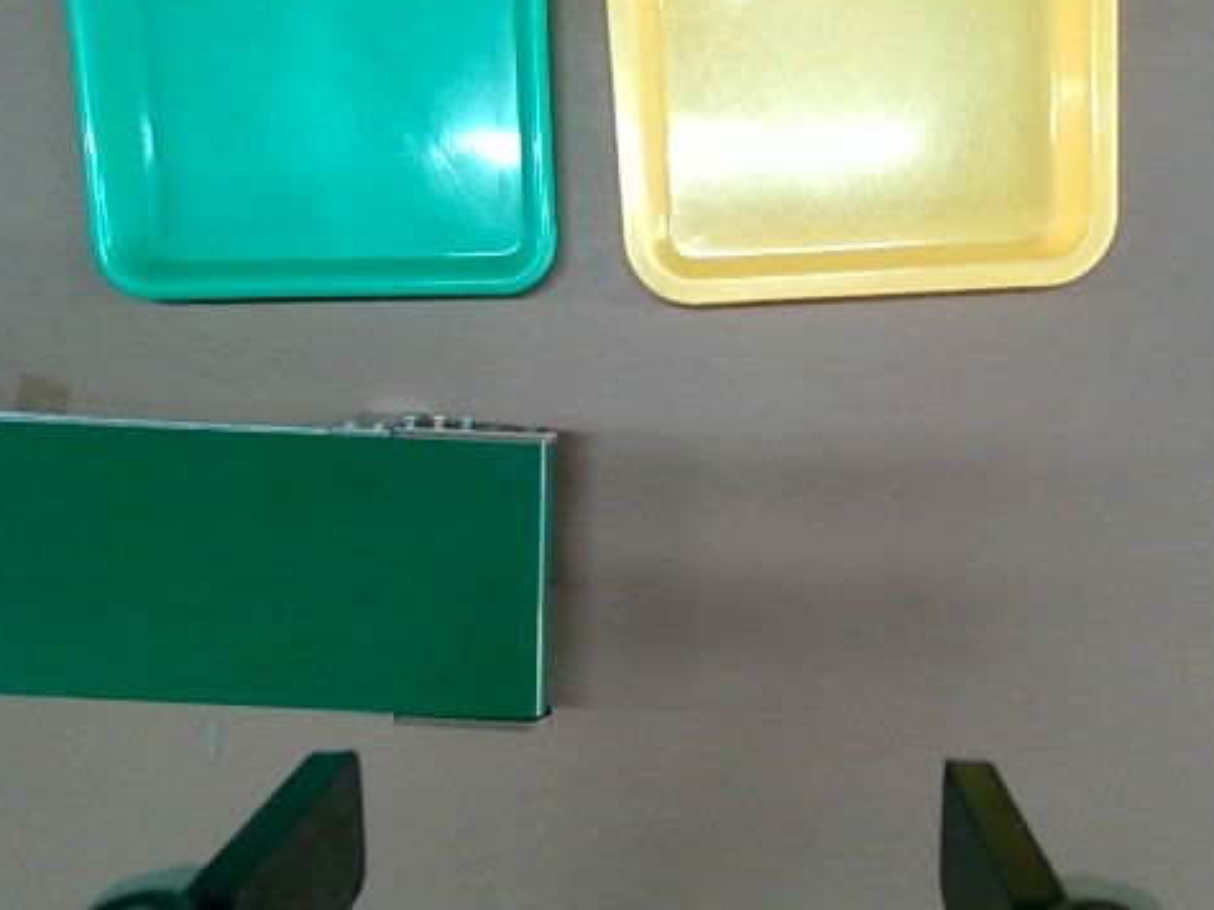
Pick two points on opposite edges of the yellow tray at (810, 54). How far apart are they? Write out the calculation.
True size ~ 26.5 cm
Edges: (614, 54), (1115, 54)
Size in the image = 1115 - 614 = 501 px
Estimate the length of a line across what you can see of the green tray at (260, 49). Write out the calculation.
True size ~ 24.9 cm
Edges: (76, 55), (546, 42)
Size in the image = sqrt((546 - 76)**2 + (55 - 42)**2) = 470 px
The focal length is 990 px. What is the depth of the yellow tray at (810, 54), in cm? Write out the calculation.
Distance = focal length * true size / size in the image = 990 * 26.5 / 501 = 52.4 cm
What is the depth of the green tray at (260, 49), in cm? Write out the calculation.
Distance = focal length * true size / size in the image = 990 * 24.9 / 470 = 52.4 cm
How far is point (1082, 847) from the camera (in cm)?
60.5
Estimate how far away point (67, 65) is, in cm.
54.2
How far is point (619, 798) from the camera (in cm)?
60.2
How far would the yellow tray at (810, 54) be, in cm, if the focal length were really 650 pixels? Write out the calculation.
Distance = focal length * true size / size in the image = 650 * 26.5 / 501 = 34.4 cm
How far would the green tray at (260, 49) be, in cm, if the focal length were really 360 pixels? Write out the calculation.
Distance = focal length * true size / size in the image = 360 * 24.9 / 470 = 19.1 cm
